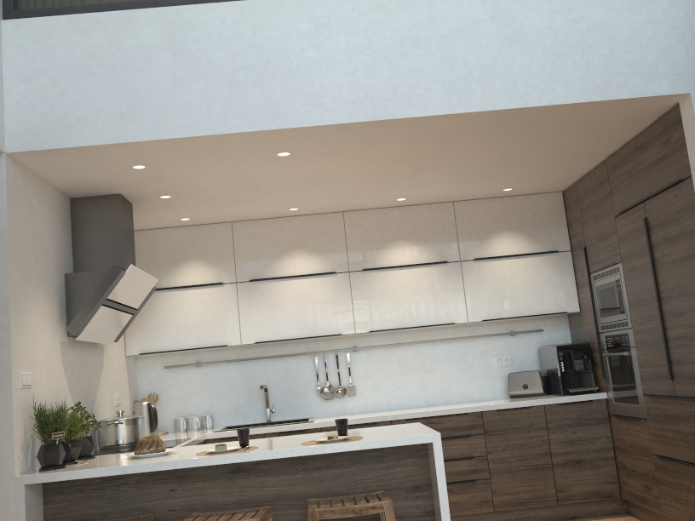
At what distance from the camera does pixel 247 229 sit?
5788 mm

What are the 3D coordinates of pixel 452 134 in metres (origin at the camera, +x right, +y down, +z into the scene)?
(0.58, -0.69, 4.14)

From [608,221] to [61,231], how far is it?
349cm

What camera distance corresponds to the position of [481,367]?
6004 millimetres

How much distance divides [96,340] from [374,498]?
2141 mm

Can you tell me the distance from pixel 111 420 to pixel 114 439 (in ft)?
0.39

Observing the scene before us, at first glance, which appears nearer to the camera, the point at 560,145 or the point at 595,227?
the point at 560,145

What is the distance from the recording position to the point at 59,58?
3781mm

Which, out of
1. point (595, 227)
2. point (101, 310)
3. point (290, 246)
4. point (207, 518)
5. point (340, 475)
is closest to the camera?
point (207, 518)

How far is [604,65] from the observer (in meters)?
3.86

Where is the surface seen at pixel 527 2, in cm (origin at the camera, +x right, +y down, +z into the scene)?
(93, -134, 390)

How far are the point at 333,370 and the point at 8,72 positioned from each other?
10.7ft

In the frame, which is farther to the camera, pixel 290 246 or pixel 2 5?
pixel 290 246

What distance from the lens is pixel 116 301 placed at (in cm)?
467

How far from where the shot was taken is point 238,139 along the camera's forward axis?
3849mm

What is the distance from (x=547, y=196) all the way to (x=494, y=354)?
1.31 m

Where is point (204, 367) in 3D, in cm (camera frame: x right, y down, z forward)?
(-112, 84, 593)

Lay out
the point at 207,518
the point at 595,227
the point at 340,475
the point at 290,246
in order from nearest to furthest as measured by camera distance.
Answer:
the point at 207,518 → the point at 340,475 → the point at 595,227 → the point at 290,246

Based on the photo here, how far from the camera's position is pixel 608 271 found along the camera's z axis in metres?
5.17

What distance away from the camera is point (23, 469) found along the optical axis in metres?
3.57

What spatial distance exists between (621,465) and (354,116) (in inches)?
126

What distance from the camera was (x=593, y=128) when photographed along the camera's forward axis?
4.31m

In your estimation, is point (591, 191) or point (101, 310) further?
point (591, 191)
